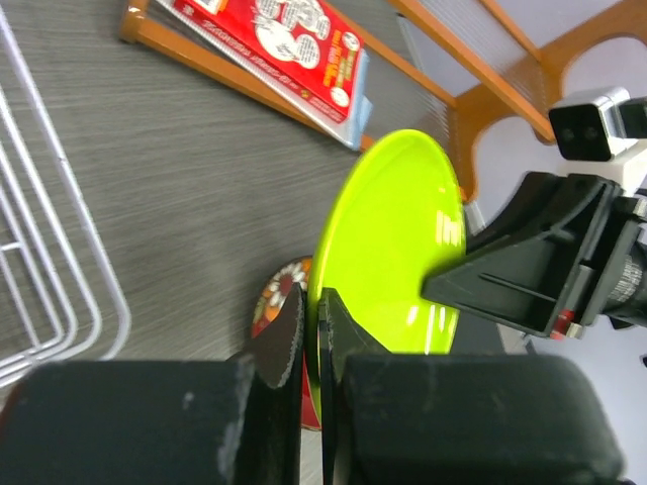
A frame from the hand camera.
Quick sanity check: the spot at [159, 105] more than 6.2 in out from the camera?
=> yes
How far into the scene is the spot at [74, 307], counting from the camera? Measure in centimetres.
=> 26.4 cm
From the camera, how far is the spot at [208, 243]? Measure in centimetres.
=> 33.6 cm
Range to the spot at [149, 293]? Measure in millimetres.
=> 296 mm
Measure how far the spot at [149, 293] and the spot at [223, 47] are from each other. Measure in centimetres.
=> 23.1 cm
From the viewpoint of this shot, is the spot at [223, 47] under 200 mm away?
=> no
